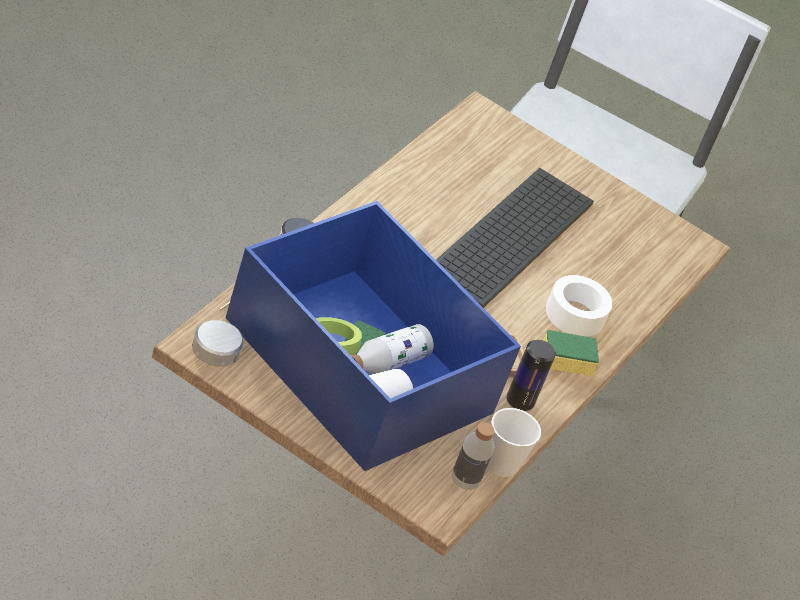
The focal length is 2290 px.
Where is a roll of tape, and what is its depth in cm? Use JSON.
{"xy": [582, 295], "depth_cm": 427.5}
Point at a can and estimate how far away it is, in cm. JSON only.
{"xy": [217, 343], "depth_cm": 391.3}
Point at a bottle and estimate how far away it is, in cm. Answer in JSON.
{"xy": [395, 349], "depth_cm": 394.5}
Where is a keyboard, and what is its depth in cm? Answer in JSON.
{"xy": [513, 235], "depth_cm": 435.4}
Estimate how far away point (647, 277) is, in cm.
439.2
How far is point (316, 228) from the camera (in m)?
3.998
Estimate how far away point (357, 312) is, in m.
4.108
